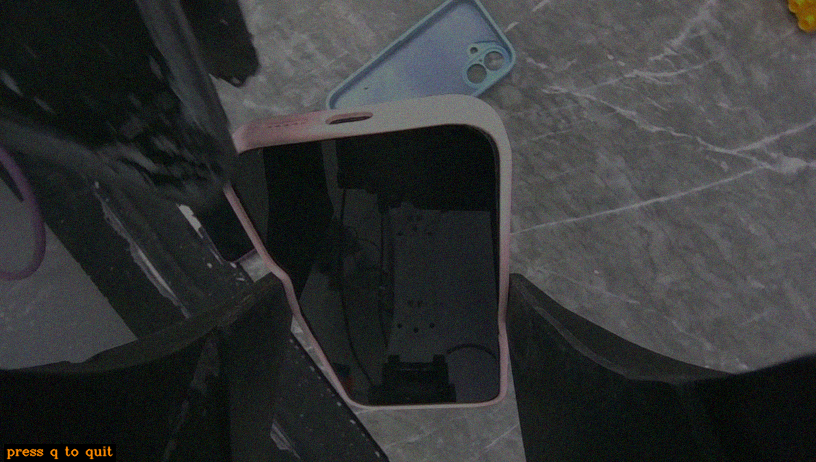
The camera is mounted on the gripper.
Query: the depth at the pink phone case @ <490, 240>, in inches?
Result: 4.5
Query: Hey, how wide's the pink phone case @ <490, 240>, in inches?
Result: 2.8
